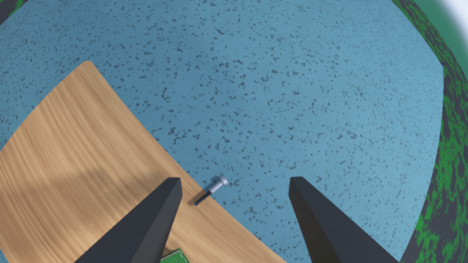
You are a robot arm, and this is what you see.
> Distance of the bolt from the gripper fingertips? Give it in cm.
7.2
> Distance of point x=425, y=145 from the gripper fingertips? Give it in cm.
41.1
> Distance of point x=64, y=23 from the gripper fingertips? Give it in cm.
31.8
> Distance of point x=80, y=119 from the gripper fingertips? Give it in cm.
17.9
